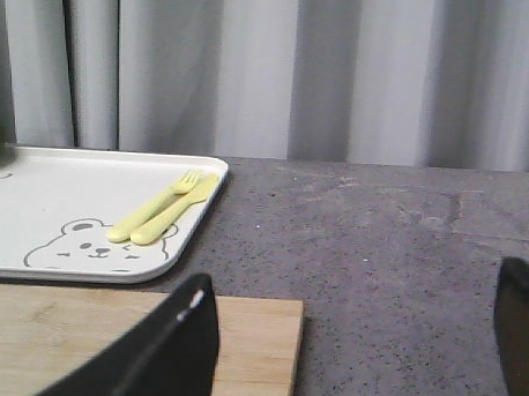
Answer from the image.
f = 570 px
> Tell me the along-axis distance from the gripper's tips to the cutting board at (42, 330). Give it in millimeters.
That'd be 207 mm.
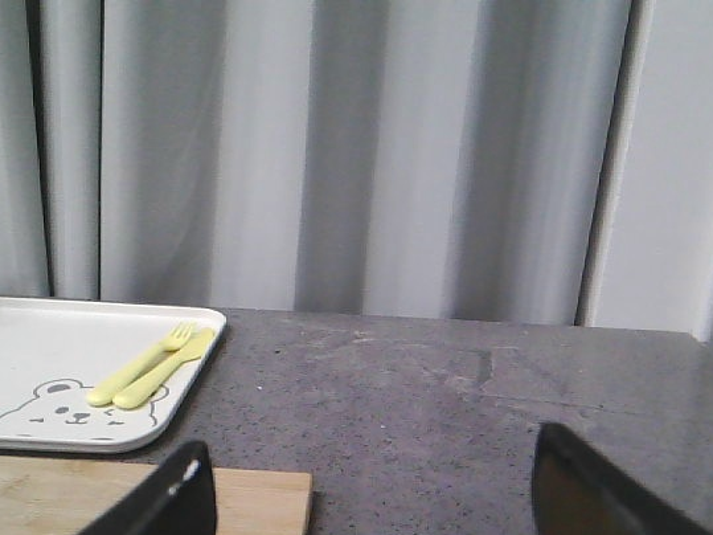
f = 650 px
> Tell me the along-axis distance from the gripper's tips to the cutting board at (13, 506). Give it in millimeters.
That'd be 207 mm.
